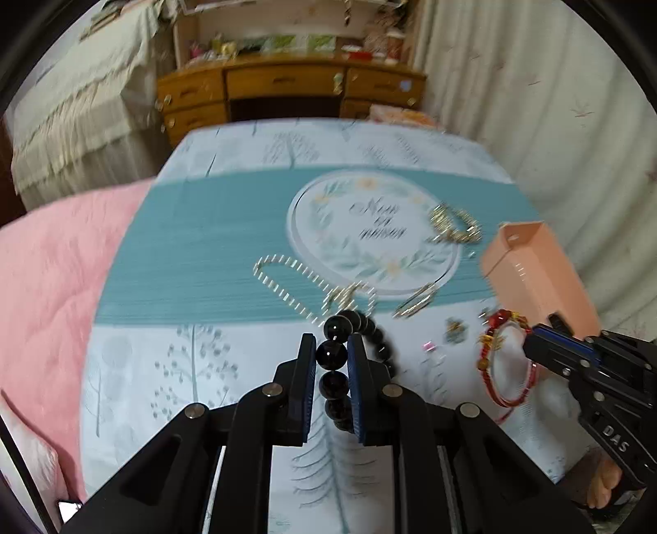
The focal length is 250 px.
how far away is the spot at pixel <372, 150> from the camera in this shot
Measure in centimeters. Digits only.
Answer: 37.3
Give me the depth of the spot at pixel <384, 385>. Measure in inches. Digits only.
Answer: 3.4
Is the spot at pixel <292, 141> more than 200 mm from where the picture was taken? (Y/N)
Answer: Y
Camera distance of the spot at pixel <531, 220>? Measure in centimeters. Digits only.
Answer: 32.3
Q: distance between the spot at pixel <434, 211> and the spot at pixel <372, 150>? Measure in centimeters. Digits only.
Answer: 15.9
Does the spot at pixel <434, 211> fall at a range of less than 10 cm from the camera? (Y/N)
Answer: N
